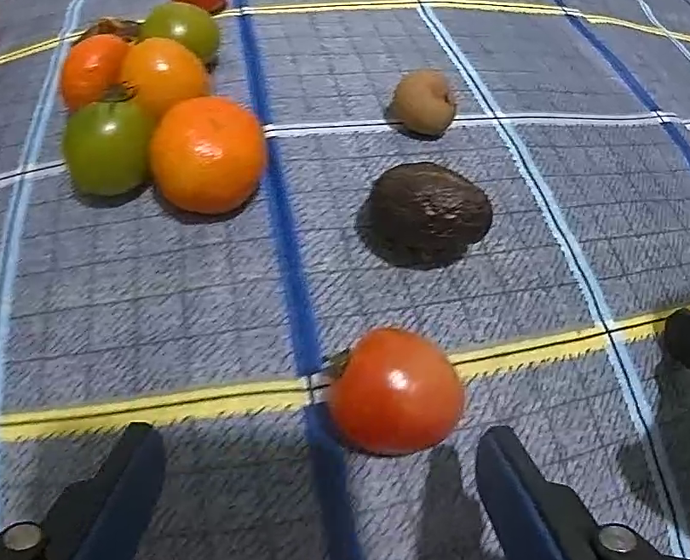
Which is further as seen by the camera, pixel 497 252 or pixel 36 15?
pixel 36 15

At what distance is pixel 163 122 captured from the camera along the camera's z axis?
0.16 meters

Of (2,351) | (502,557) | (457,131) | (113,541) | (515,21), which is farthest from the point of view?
(515,21)

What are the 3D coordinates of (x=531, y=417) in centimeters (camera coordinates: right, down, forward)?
(5.6, 4.1, 14.7)

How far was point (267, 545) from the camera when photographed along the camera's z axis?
4.74 inches

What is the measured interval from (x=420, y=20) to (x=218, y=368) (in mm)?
224

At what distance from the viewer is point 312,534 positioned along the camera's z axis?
124 millimetres

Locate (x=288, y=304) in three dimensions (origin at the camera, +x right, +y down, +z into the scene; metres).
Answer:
(-0.017, 0.008, 0.161)

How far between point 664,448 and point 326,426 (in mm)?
111

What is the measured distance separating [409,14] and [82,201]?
20.3 cm

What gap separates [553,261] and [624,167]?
0.258ft

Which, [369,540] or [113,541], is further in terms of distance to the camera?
[369,540]

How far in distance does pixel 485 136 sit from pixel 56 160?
18.2 centimetres

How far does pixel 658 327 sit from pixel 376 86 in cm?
15.7

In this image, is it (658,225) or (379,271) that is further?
(658,225)

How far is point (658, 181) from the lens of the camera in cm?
21.1

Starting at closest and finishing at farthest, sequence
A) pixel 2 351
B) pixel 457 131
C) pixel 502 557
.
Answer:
pixel 502 557, pixel 2 351, pixel 457 131

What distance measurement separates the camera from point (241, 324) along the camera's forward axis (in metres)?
0.15

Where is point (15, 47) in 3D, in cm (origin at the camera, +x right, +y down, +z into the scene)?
(-19.1, -13.9, 24.1)

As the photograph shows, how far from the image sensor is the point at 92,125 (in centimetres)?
15.7

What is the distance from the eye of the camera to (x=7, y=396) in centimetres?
13.5

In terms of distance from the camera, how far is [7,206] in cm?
17.6

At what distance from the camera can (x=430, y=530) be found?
0.415 feet
